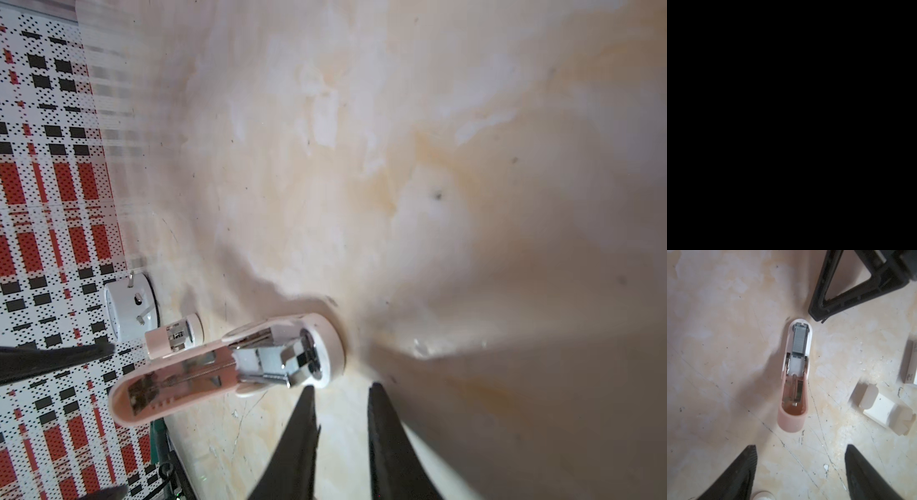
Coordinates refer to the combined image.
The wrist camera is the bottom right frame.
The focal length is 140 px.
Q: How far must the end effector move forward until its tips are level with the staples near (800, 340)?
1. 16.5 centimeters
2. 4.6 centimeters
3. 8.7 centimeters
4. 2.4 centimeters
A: 3. 8.7 centimeters
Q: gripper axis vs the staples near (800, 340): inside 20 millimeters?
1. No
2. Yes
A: 1. No
